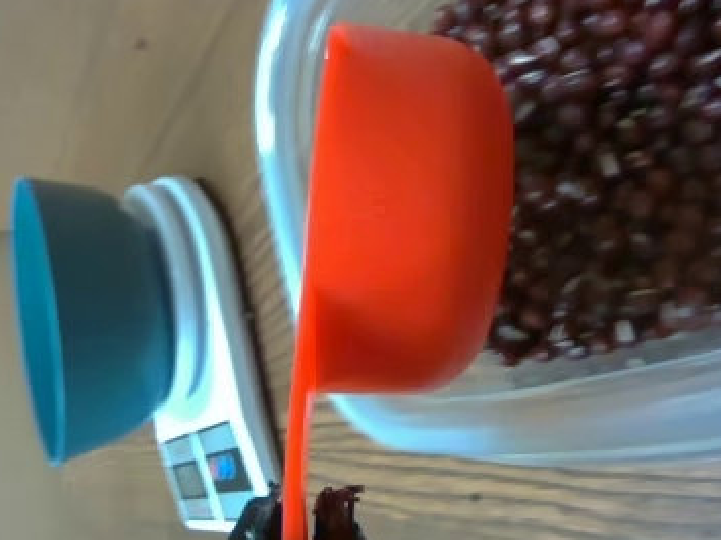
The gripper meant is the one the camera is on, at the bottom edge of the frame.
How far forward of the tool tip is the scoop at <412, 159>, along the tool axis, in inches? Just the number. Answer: 0.8
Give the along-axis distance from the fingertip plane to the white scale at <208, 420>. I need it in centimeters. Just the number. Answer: 24.0
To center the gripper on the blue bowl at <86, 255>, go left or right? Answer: left
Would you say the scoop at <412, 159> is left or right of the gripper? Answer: right
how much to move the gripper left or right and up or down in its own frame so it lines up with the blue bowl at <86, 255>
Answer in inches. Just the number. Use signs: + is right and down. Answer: [-4.5, 1.9]
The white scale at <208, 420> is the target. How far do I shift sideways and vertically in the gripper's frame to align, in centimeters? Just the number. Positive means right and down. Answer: [-6.2, 15.1]
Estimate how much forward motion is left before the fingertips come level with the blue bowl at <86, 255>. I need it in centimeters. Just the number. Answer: 23.2
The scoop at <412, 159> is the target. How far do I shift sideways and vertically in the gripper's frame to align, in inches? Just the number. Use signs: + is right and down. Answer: [0.5, -1.9]
